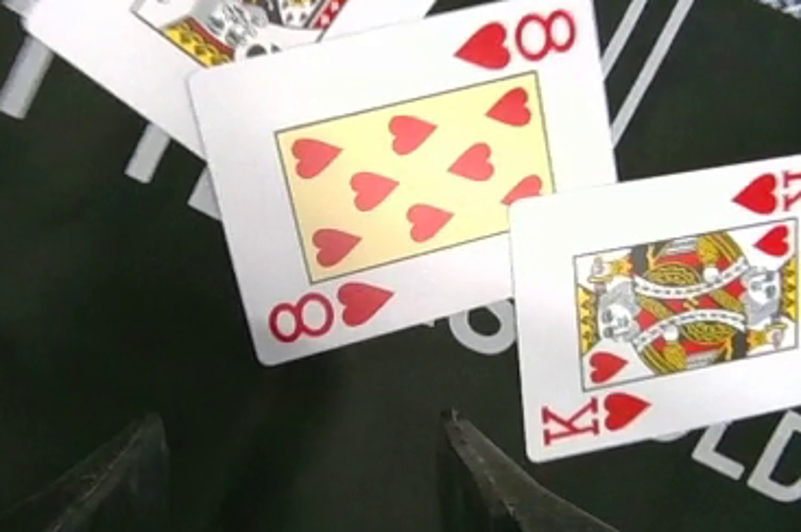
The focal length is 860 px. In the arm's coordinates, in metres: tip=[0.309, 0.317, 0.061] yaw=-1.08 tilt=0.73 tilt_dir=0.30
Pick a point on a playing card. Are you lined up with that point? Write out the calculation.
Playing card: at (682, 301)
Spot straight below the gripper: (277, 393)
Gap right in the image ≈ 0.096 m
Gap up in the image ≈ 0.017 m
Image right, in the arm's axes = (cos(yaw), sin(yaw)) = (cos(-1.08), sin(-1.08)) = (0.471, -0.882)
Image up, in the arm's axes = (-sin(yaw), cos(yaw)) = (0.882, 0.471)
Move = gap right × image right + gap up × image up = 0.096 × (0.471, -0.882) + 0.017 × (0.882, 0.471) = (0.060, -0.077) m
New position = tip + move = (0.309, 0.317) + (0.060, -0.077) = (0.369, 0.240) m
Distance to move = √(0.060² + (-0.077)²) = 0.098 m
Lined up (within 0.02 m)? 0.098 ≥ 0.02, so no
